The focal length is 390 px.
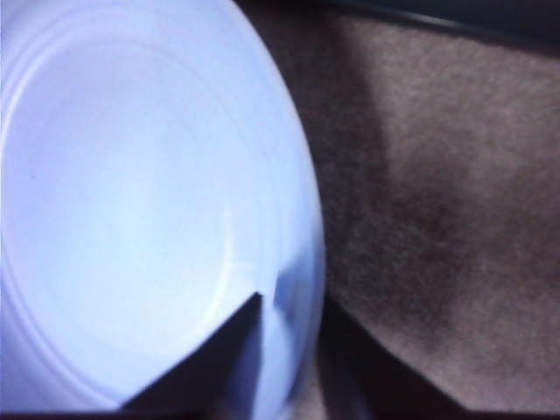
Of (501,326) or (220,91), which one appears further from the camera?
(220,91)

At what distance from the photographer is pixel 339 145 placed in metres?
0.120

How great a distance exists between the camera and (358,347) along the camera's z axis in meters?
0.085

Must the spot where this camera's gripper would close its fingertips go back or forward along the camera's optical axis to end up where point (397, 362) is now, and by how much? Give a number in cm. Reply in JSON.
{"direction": "back", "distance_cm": 4.4}

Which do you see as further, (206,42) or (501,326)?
(206,42)

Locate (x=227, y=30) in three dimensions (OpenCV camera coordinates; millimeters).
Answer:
(-19, -57, 126)

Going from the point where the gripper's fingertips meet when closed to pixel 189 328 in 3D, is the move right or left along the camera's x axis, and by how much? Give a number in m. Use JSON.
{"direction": "left", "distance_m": 0.035}

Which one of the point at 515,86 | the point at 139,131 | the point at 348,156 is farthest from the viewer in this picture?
the point at 139,131

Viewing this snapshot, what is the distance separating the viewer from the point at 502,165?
0.102 metres

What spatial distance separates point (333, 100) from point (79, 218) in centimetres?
10.8

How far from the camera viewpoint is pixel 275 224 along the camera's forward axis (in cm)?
12.4

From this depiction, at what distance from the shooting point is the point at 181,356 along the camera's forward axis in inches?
5.54

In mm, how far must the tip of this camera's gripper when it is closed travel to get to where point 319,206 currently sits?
32

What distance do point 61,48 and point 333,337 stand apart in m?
0.144

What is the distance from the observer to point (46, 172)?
16.0 centimetres

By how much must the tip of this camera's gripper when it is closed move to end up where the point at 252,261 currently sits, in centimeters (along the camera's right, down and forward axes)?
(-1.2, -1.3, 0.4)

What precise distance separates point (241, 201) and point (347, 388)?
0.223 ft

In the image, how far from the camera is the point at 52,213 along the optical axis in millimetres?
161

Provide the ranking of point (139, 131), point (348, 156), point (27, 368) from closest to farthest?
point (348, 156) → point (139, 131) → point (27, 368)

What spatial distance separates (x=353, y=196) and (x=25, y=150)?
13.6 cm

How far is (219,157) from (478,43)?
81 mm

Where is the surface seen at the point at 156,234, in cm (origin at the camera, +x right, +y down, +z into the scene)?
(-4.7, 0.9, 14.2)

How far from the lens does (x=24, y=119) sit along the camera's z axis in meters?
0.162

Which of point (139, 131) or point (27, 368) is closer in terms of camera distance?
point (139, 131)

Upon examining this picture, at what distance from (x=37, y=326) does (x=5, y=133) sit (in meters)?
0.083

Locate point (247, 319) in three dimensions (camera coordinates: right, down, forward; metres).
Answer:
(-0.010, 0.028, 0.100)

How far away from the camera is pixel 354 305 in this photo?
0.406 ft
